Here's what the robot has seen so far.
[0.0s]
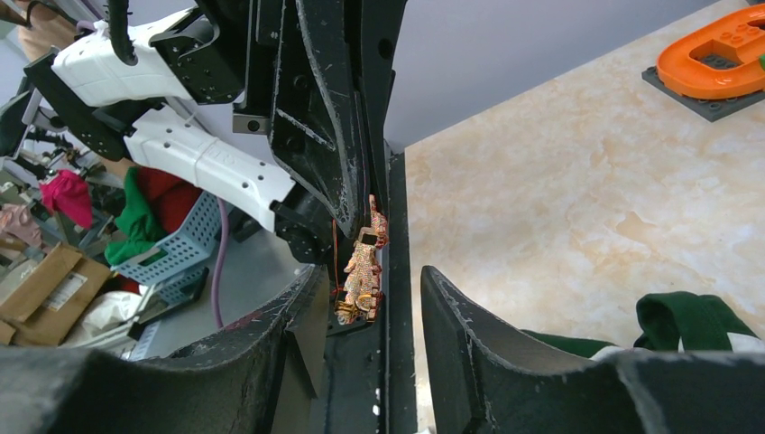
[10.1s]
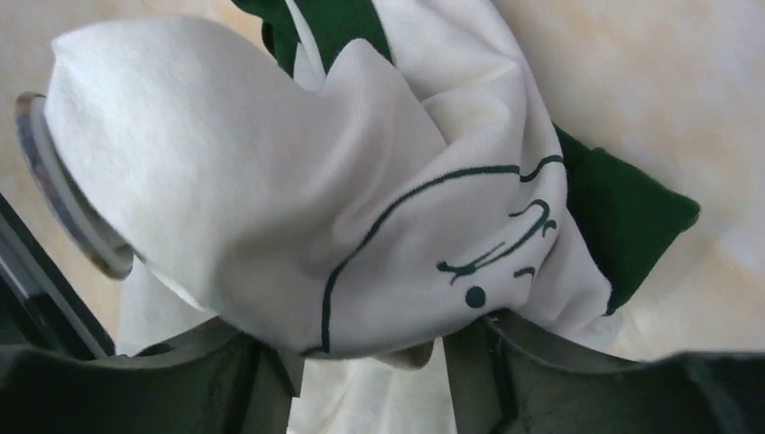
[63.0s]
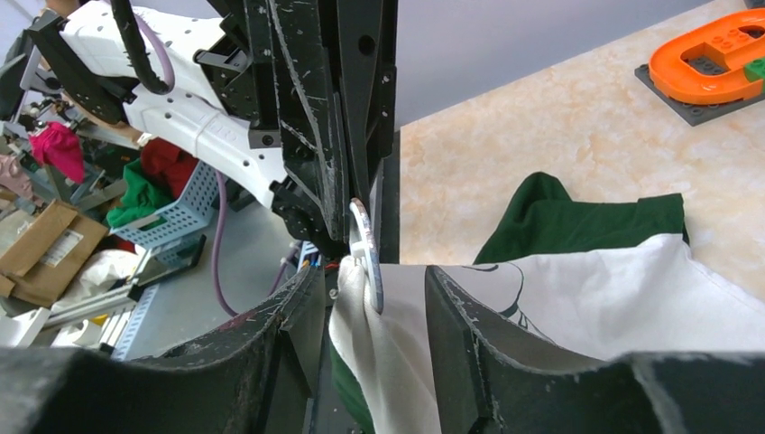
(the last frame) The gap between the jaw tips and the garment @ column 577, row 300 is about 27.4 cm.
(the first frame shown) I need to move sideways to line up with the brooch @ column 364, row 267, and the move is 0.2 cm left.
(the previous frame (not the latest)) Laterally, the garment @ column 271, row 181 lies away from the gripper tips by 1.9 cm left.
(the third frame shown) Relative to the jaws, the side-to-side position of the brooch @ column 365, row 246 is 0.2 cm left.
